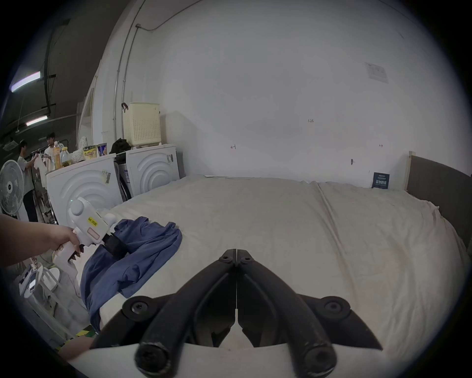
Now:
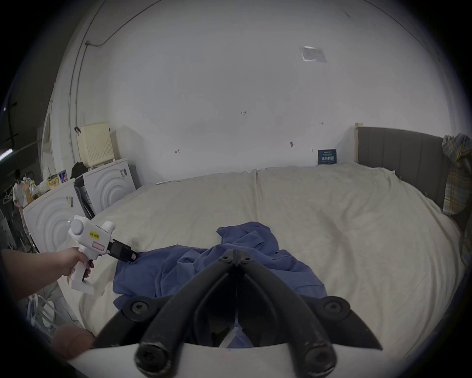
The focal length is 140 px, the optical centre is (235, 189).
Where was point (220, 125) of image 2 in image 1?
[284, 128]
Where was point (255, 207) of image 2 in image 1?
[332, 223]
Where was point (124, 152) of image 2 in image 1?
[172, 138]
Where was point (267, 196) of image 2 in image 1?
[340, 214]
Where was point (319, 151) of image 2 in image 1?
[375, 174]
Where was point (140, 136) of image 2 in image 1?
[193, 125]
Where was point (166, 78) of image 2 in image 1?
[229, 70]
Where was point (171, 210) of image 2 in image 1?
[235, 210]
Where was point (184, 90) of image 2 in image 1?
[249, 86]
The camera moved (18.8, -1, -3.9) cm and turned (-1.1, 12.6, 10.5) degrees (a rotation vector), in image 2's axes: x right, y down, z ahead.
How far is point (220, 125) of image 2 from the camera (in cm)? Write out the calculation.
Match in image 1: (284, 128)
Lens distortion: too large to triangulate
Estimated depth ≈ 104.0 cm
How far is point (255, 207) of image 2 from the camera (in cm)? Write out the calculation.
Match in image 1: (332, 223)
Lens distortion: too large to triangulate
Estimated depth ≈ 51.7 cm
